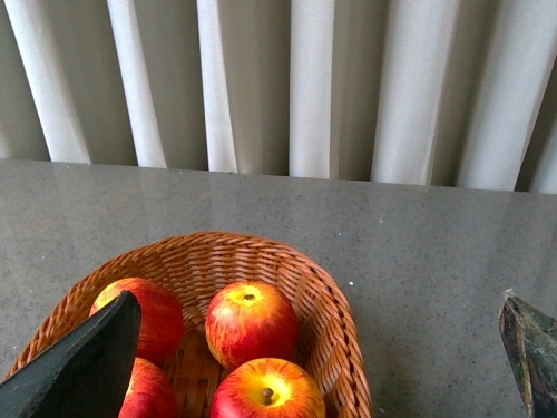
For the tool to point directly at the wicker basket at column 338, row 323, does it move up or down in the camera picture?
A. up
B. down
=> B. down
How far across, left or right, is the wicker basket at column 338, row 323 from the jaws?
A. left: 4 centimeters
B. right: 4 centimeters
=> B. right: 4 centimeters
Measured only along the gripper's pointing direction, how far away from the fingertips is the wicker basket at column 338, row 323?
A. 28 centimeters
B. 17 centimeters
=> B. 17 centimeters
